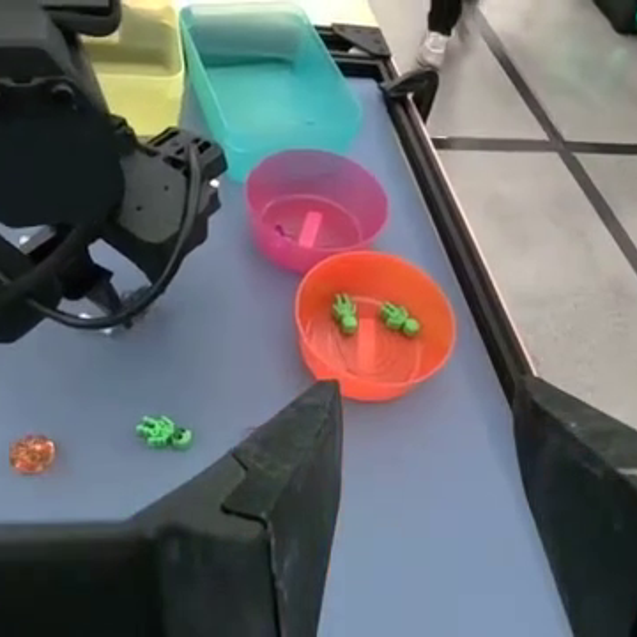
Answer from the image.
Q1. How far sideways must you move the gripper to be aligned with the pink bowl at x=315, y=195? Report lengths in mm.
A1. That's 63mm to the left.

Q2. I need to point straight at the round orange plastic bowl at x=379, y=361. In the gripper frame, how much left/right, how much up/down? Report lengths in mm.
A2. It's 6mm to the left and 133mm down in the gripper's frame.

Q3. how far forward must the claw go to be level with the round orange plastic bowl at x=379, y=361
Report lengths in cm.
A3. 30.5cm from the fingertips.

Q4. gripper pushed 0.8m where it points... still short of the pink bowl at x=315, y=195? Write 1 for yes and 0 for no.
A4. 0

